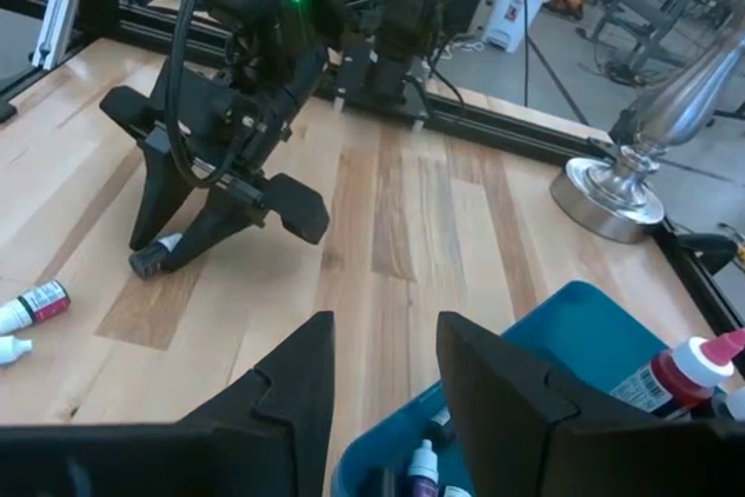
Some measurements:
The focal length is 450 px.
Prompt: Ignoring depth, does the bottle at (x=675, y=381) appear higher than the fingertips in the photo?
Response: No

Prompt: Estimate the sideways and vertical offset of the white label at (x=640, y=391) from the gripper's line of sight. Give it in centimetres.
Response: Right 18.3 cm / down 13.1 cm

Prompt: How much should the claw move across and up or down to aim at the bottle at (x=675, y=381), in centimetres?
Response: Right 19.3 cm / down 11.5 cm

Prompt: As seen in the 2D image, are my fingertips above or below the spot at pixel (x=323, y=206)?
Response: Below

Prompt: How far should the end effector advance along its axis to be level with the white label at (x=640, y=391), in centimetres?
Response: Approx. 14.4 cm

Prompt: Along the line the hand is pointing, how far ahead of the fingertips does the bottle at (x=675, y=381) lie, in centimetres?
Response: Approx. 13.2 cm

